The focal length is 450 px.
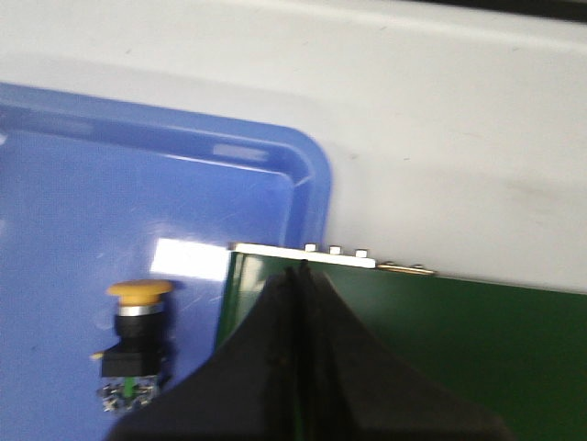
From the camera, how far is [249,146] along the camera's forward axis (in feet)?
0.939

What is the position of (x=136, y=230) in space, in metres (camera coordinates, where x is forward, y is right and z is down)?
(0.304, -0.106, 0.020)

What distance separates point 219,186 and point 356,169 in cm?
9.4

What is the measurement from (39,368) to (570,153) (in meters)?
0.377

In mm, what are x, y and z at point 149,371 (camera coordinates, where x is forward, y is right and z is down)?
(266, -85, 100)

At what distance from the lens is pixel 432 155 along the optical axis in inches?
12.11

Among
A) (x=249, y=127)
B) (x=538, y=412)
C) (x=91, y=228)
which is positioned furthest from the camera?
(x=91, y=228)

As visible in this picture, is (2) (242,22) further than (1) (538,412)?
Yes

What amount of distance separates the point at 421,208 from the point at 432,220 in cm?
1.1

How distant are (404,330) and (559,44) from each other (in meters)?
0.235

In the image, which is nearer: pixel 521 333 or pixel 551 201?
pixel 521 333

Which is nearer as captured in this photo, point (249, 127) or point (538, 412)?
point (538, 412)

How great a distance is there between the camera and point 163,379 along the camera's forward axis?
289mm

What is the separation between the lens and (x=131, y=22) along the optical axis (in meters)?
0.320

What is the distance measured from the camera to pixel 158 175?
0.306 m

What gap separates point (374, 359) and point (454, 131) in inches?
10.40

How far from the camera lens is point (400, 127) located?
1.020 feet

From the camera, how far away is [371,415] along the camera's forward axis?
0.058 meters

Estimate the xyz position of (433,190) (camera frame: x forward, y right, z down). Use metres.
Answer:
(0.304, 0.094, -0.006)

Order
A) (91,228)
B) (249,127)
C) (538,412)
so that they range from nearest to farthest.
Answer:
(538,412)
(249,127)
(91,228)

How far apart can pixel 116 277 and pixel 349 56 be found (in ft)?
0.724

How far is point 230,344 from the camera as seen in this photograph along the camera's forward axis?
82 mm

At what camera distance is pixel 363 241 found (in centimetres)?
30.0
